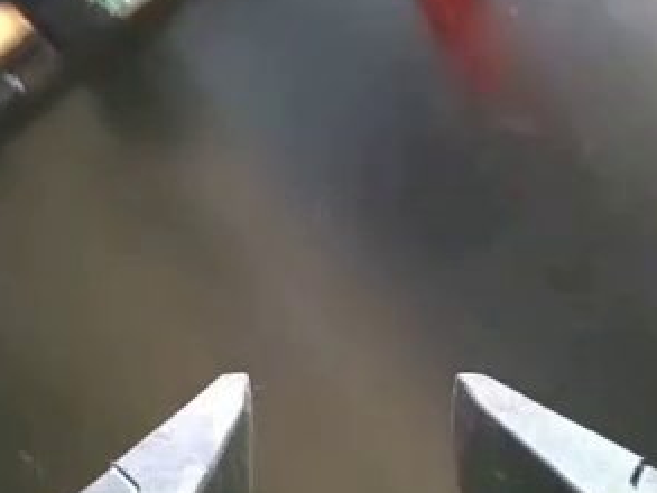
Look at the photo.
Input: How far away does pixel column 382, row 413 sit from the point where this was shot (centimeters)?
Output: 39.3 cm
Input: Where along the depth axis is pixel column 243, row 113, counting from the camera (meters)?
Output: 0.528 m
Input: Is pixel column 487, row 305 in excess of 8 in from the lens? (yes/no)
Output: Yes
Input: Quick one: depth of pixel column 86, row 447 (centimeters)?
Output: 44.4 cm
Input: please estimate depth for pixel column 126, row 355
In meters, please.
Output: 0.466 m
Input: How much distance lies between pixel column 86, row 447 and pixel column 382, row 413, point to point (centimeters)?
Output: 19.1 cm
